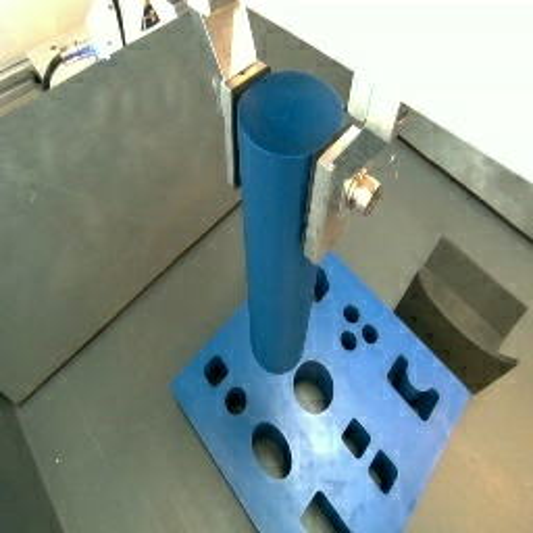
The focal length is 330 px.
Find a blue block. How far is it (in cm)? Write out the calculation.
Pixel: (367, 459)
Endpoints: (238, 499), (408, 334)
Size in pixels = sqrt((408 - 238)**2 + (499 - 334)**2) = 237 px
Actual size ~ 23.0 cm
Depth = focal length * actual size / size in pixels = 330 * 23.0 / 237 = 32.0 cm
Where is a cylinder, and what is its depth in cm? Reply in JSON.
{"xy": [284, 119], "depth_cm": 12.0}
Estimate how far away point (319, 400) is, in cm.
38.6
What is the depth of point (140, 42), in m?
0.42
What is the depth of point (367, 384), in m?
0.35
